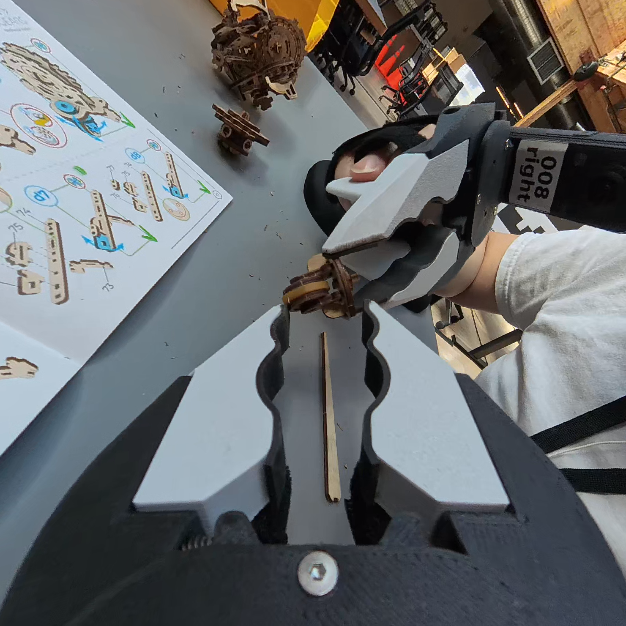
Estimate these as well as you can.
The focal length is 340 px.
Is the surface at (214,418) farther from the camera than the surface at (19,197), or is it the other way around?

the surface at (19,197)

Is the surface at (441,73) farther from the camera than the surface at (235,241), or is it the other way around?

the surface at (441,73)

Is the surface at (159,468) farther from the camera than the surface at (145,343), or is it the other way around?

the surface at (145,343)

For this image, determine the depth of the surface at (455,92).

349.4 cm

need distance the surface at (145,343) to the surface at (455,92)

426.5 cm

